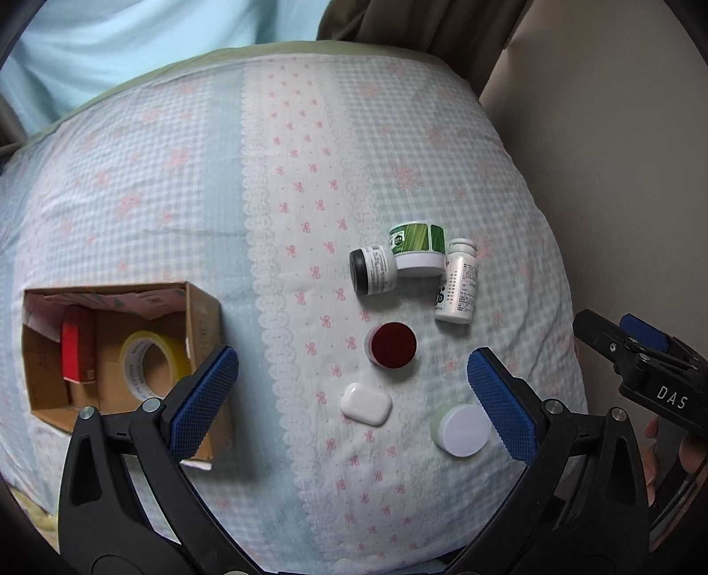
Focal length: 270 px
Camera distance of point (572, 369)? 35.7 centimeters
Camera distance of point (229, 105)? 38.6 centimeters
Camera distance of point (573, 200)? 47.1 centimeters
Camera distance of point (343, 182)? 37.6 centimeters
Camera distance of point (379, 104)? 43.5 centimeters
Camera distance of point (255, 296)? 31.9 centimeters
